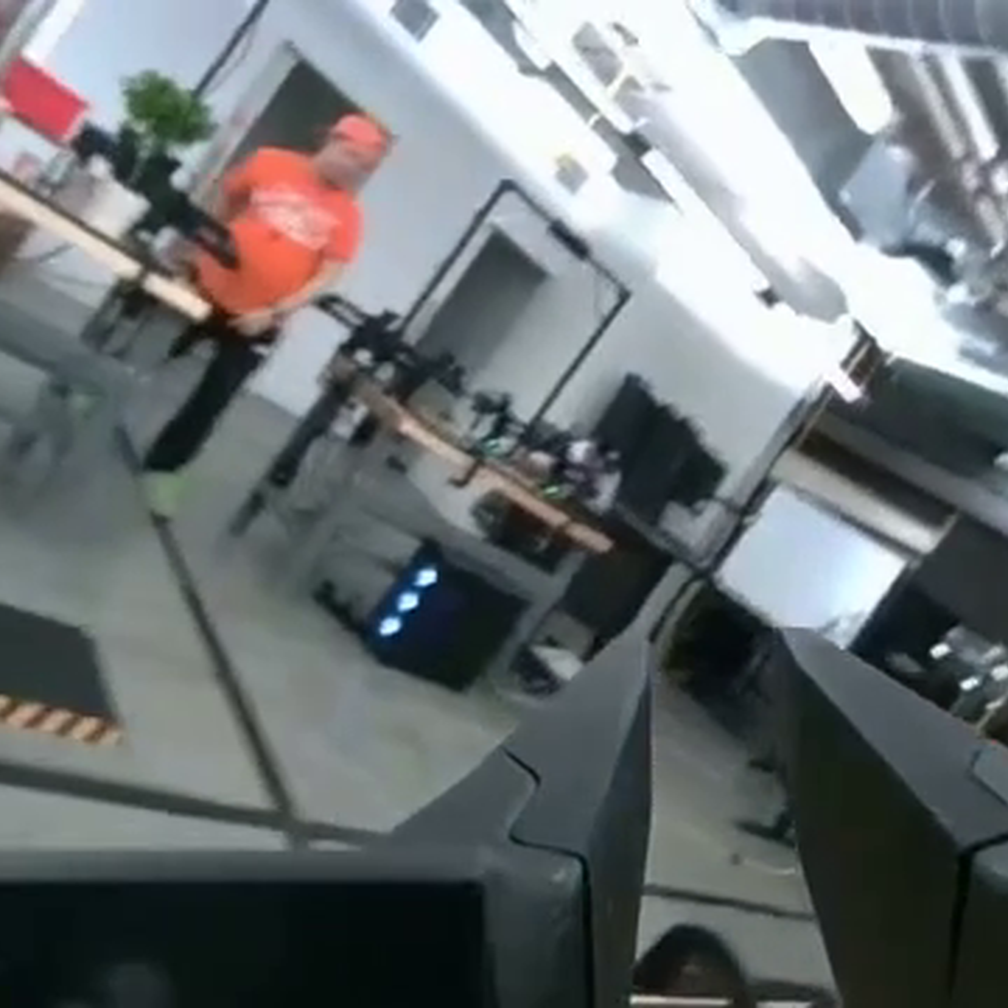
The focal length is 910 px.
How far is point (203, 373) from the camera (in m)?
3.47
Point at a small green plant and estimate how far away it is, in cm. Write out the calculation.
Position in the image: (163, 110)
Opposite edges: (130, 122), (193, 98)
Apparent size = √((193 − 130)² + (122 − 98)²) = 67 px
True size ≈ 18.1 cm
Distance from the camera = focal length × true size / apparent size = 910 × 18.1 / 67 = 245.8 cm
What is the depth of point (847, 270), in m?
4.92
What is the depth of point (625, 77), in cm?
457.2
